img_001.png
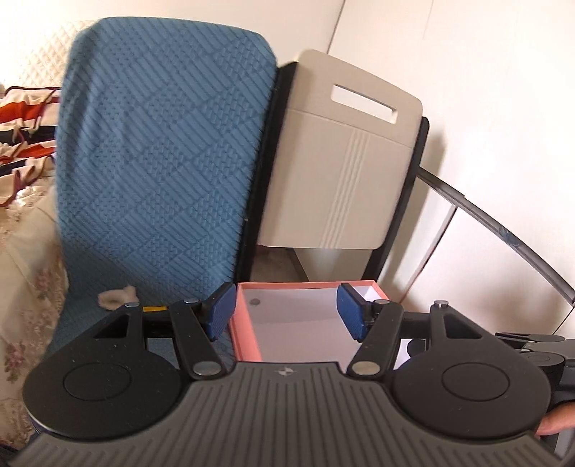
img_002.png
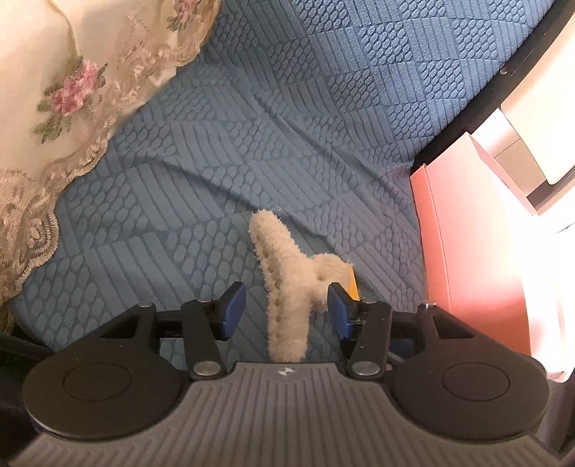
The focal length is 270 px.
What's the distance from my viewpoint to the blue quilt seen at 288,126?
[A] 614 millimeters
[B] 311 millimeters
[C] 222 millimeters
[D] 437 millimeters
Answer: B
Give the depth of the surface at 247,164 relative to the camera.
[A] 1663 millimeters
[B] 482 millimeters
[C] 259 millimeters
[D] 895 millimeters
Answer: C
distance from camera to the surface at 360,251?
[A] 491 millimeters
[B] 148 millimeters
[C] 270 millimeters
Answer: C
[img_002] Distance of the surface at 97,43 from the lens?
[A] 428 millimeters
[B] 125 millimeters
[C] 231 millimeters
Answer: B
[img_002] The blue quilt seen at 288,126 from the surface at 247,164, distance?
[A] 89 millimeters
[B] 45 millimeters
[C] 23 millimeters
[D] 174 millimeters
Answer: A
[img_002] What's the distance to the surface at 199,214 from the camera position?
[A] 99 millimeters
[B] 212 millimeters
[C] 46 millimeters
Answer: B
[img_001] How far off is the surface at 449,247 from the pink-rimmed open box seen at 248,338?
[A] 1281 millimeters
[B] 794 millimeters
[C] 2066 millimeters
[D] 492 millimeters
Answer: D
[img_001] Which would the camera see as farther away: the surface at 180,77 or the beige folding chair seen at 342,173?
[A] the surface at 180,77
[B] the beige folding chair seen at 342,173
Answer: B
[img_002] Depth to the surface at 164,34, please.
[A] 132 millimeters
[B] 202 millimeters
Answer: B
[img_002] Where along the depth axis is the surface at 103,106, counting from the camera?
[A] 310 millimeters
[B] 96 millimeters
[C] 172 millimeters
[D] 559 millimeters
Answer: C
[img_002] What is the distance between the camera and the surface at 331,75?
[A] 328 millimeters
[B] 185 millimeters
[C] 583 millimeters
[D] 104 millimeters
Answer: A
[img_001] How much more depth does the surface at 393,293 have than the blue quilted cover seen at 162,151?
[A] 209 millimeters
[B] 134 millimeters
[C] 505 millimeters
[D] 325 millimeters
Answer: D
